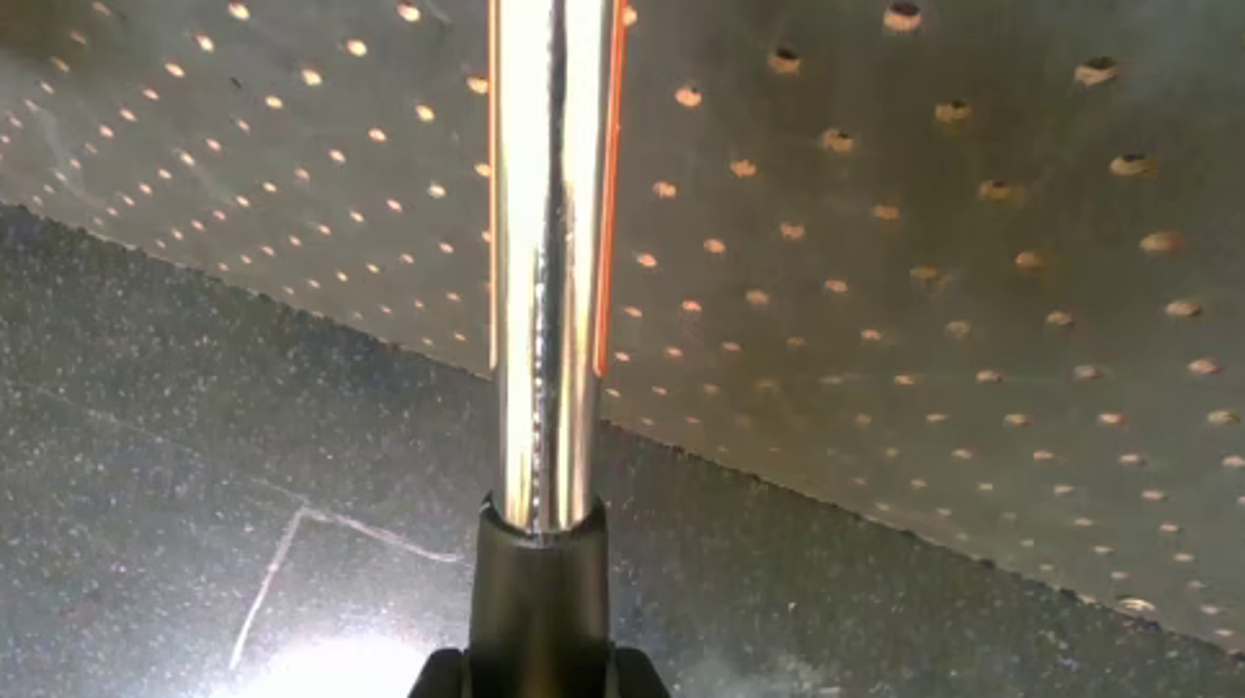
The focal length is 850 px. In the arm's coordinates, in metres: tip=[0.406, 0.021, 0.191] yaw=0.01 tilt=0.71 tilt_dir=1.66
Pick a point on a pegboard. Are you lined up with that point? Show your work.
Pegboard: pixel (988, 315)
Spot straight below the gripper: (536, 663)
Error right in the image ≈ 0.082 m
Error up in the image ≈ 0.061 m
Image right, in the arm's axes = (cos(yaw), sin(yaw)) = (cos(0.01), sin(0.01)) = (1.000, 0.010)
Image up, in the arm's axes = (-sin(yaw), cos(yaw)) = (-0.010, 1.000)
Move = error right × image right + error up × image up = 0.082 × (1.000, 0.010) + 0.061 × (-0.010, 1.000) = (0.081, 0.062) m
Target = tip + move = (0.406, 0.021) + (0.081, 0.062) = (0.487, 0.083) m
Distance to move = √(0.081² + 0.062²) = 0.102 m
Lined up (within 0.02 m)? 0.102 ≥ 0.02, so no
